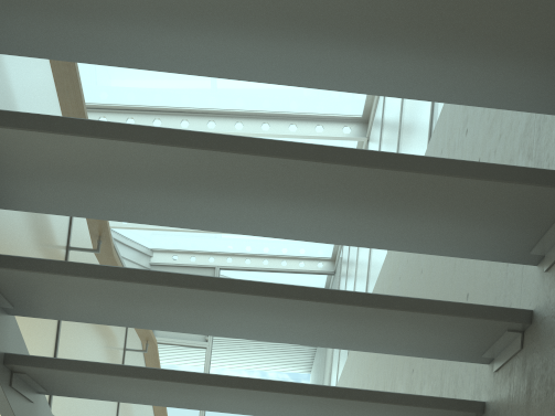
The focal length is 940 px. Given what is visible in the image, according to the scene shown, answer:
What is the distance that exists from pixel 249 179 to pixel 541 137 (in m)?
0.95

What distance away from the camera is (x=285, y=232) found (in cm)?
253

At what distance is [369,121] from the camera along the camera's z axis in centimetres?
1112

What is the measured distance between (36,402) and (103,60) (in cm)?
159

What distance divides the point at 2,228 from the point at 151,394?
0.70m

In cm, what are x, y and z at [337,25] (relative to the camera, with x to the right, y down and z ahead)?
(11, -32, 196)

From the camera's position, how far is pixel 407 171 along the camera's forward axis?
2.12m

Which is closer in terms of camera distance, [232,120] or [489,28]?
[489,28]

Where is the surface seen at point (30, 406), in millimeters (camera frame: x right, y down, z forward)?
(-867, 669, 3251)

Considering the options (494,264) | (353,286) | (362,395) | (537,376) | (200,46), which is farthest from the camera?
(353,286)

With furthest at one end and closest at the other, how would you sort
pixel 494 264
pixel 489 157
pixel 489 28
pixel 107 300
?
pixel 489 157
pixel 494 264
pixel 107 300
pixel 489 28

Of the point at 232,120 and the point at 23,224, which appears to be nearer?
the point at 23,224

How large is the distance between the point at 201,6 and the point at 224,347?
13.8 metres

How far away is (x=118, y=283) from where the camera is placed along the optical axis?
254 cm

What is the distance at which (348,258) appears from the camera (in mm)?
12512

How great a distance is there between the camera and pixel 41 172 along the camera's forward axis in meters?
2.34

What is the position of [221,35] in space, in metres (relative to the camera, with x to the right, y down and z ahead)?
(-0.11, -0.32, 2.04)

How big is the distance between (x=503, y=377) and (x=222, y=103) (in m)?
8.58

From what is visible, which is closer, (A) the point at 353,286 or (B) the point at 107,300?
(B) the point at 107,300

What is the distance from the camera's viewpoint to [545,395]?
7.38ft

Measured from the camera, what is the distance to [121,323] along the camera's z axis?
2.94m

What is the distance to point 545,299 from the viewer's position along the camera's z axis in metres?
2.41

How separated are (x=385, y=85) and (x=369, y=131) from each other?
896 cm
